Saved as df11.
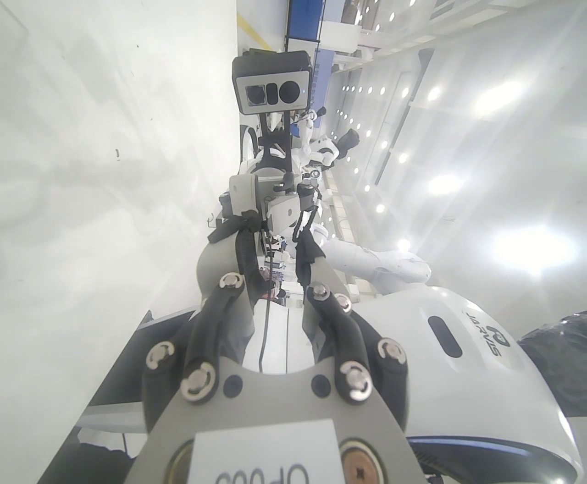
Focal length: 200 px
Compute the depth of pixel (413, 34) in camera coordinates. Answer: 453.4 cm
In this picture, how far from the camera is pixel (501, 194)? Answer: 372.6 cm
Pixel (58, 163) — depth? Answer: 16.5 cm
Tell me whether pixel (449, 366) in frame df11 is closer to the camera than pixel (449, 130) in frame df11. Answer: Yes
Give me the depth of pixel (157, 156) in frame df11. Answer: 28.4 cm
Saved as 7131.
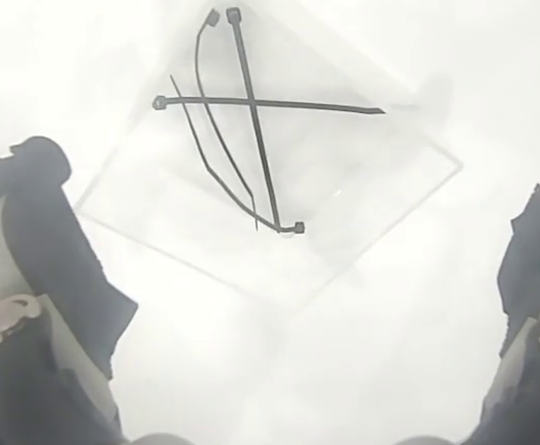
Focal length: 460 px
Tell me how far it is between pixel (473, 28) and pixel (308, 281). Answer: 14.2 cm
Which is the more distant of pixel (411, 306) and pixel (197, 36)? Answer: Pixel (411, 306)
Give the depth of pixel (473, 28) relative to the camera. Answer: 15.6 cm
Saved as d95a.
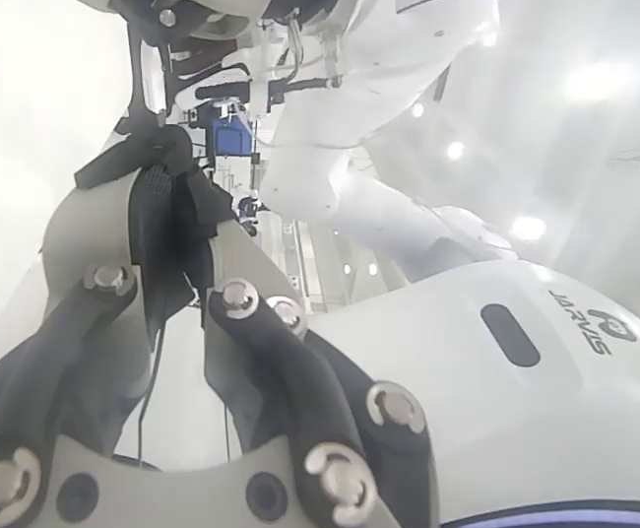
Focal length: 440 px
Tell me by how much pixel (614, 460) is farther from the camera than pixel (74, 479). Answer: 36.3 cm
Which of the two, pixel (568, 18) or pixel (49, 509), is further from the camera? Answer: Pixel (568, 18)
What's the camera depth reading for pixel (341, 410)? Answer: 8.0 cm
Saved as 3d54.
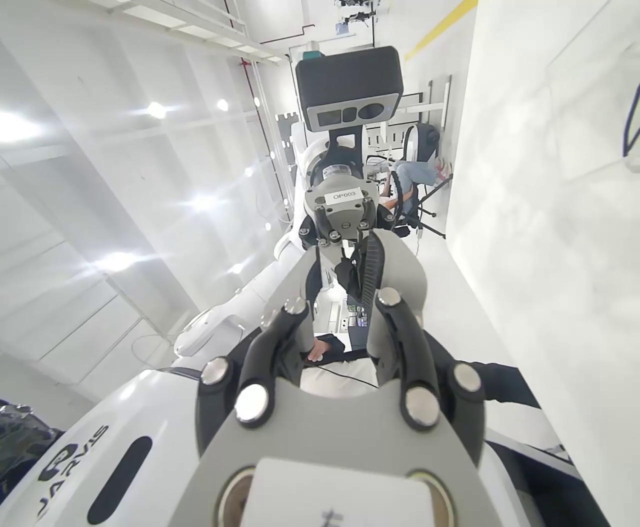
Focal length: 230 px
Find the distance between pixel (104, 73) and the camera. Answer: 335.8 cm
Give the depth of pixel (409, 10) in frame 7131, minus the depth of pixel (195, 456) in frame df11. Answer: 10.9 cm
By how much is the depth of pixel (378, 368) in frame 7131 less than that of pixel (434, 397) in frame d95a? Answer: 18.0 cm
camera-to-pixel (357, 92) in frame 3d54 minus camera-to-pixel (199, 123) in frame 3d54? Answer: -442.4 cm
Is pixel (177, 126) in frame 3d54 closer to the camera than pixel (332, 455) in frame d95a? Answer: No
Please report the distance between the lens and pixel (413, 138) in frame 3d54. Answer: 263.6 cm
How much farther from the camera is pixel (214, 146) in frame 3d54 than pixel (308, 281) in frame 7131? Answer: 462.8 cm
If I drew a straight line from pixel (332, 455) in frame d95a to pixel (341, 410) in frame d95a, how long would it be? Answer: 0.9 cm
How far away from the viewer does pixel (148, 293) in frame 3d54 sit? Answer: 415.6 cm
